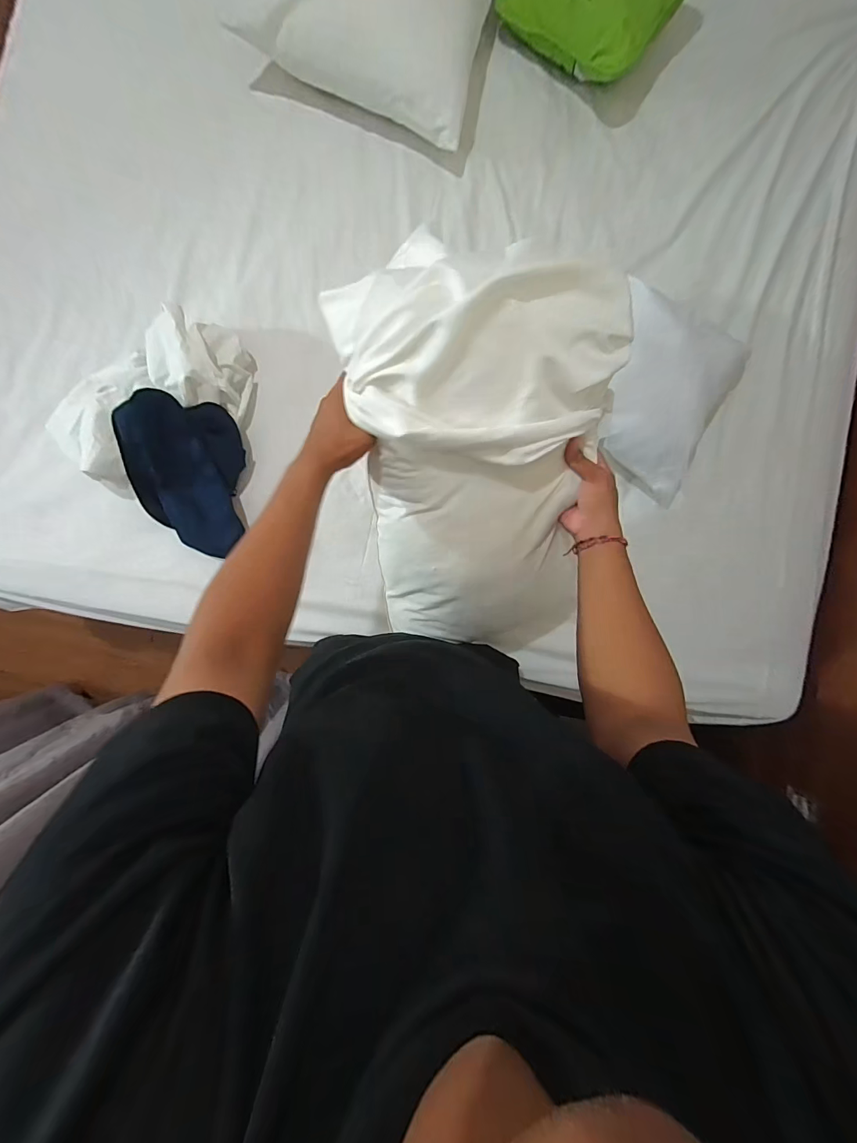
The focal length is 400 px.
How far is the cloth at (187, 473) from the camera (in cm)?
79.0
